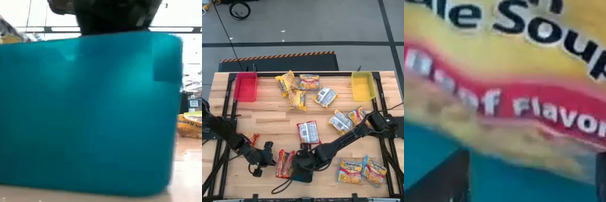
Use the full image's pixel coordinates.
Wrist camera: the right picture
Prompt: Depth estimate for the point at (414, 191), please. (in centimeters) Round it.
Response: ~8 cm

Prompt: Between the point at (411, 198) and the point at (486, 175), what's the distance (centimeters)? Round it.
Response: ~7 cm

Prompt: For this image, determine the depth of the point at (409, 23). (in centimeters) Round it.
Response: ~8 cm

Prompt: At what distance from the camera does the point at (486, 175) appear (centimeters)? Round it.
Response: ~15 cm

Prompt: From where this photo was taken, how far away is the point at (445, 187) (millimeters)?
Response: ~81 mm

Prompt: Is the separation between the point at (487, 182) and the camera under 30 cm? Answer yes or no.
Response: yes

